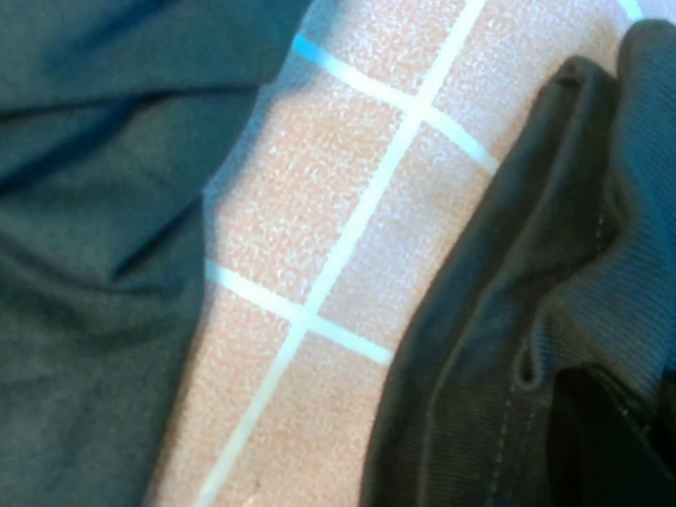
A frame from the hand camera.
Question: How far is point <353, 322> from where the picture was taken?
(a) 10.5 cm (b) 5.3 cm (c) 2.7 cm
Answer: a

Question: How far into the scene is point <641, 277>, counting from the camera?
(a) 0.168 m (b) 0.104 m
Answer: b

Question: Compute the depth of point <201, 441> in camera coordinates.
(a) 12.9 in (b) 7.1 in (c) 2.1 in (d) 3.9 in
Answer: d

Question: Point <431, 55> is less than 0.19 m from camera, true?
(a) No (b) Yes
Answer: b

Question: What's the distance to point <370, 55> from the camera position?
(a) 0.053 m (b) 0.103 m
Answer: b

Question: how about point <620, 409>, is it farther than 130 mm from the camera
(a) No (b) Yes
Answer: a

